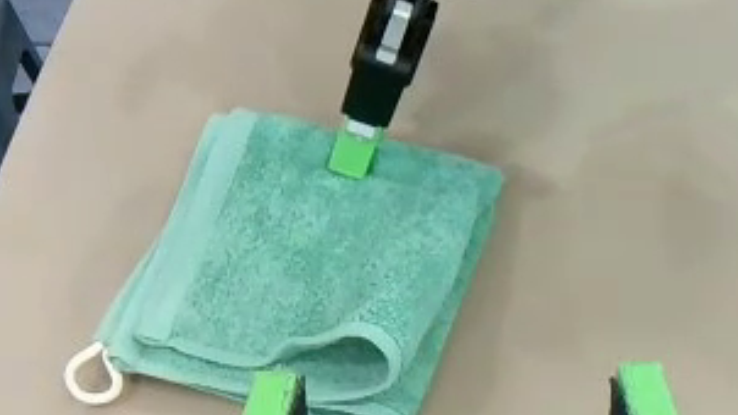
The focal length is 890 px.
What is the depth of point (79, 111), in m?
0.552
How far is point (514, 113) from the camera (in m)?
0.566
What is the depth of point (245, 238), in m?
0.490
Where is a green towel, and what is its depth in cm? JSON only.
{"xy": [311, 272], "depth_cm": 47.7}
